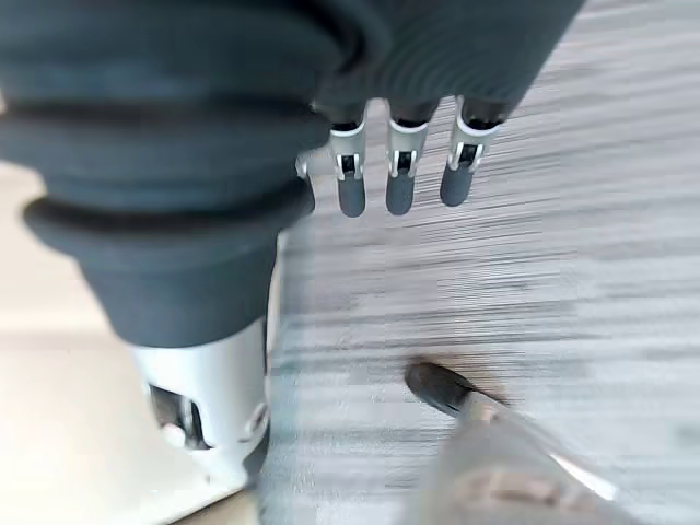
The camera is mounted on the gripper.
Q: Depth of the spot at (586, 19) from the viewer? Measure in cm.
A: I'd estimate 65.0cm.
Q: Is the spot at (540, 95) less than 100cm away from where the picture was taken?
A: Yep
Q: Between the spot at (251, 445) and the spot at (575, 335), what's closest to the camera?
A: That would be the spot at (251, 445).
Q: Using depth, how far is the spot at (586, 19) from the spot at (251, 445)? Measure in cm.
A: Roughly 92.2cm.
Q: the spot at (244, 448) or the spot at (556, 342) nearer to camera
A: The spot at (244, 448) is closest.
